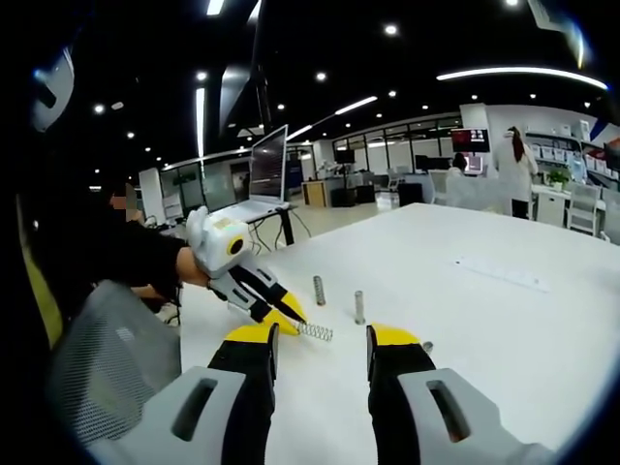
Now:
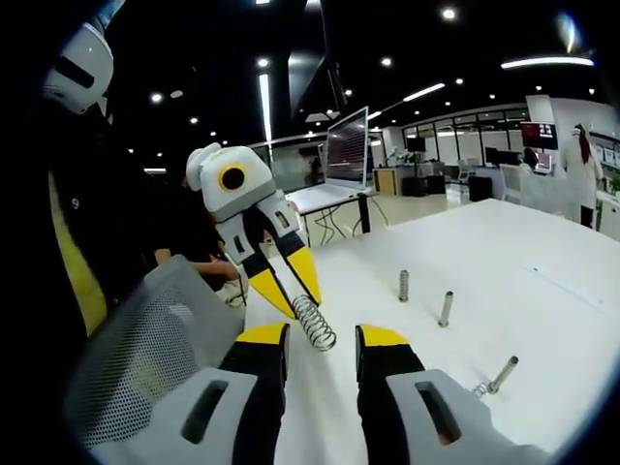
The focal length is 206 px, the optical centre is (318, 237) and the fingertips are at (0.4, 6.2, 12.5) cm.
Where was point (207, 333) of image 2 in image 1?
[150, 351]
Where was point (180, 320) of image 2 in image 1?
[123, 340]
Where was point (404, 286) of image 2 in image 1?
[319, 291]
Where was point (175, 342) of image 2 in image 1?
[123, 358]
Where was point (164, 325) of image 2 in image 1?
[111, 343]
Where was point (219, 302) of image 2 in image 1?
[159, 323]
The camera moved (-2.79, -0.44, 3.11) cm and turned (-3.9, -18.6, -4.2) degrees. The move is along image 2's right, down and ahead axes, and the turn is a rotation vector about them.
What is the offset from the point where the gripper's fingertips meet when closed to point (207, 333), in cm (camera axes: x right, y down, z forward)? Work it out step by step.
In image 1: (150, 351)
Lens distortion: too large to triangulate
Depth by eye ≈ 24.7 cm
Right of the camera ≈ -16.3 cm
Down from the camera ≈ 14.3 cm
Offset = (right, down, depth) - fingertips = (-16.3, 14.3, 24.7) - (0.4, 6.2, 12.5) = (-16.7, 8.1, 12.2) cm
Between the fingers? no
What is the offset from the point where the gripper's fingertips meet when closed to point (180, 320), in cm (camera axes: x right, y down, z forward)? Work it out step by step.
In image 1: (123, 340)
Lens distortion: too large to triangulate
Depth by eye ≈ 21.7 cm
Right of the camera ≈ -18.8 cm
Down from the camera ≈ 11.3 cm
Offset = (right, down, depth) - fingertips = (-18.8, 11.3, 21.7) - (0.4, 6.2, 12.5) = (-19.2, 5.1, 9.2) cm
Between the fingers? no
